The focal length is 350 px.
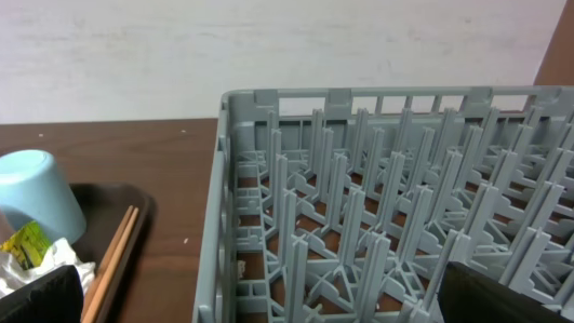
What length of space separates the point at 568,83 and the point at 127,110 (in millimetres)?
717

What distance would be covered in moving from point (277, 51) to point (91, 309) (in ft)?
1.45

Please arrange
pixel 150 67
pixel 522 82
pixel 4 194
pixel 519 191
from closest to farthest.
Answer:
pixel 4 194, pixel 519 191, pixel 150 67, pixel 522 82

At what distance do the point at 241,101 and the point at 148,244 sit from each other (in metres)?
0.19

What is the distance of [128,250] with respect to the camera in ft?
1.01

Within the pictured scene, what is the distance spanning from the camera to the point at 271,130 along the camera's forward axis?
1.417ft

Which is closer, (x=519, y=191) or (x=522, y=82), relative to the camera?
(x=519, y=191)

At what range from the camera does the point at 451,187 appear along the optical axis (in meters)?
0.34

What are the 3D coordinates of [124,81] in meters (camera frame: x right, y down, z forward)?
(-0.265, -0.131, 0.553)

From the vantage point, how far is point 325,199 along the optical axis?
1.312 ft

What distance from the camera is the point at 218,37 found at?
0.54m

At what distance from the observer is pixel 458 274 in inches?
3.34

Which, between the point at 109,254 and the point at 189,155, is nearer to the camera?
the point at 109,254

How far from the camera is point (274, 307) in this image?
6.9 cm

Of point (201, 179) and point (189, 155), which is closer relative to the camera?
point (201, 179)

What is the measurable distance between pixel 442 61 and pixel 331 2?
0.21 m

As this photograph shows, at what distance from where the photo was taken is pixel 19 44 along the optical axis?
19.91 inches

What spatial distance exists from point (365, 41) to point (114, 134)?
0.43 meters

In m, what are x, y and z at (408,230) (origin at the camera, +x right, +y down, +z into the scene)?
(0.104, 0.060, 0.310)

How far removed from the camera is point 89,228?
341 millimetres

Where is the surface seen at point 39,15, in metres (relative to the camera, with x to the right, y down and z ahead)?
(-0.365, -0.215, 0.489)

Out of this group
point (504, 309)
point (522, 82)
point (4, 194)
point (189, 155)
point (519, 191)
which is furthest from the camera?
point (522, 82)

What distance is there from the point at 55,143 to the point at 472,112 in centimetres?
59.5
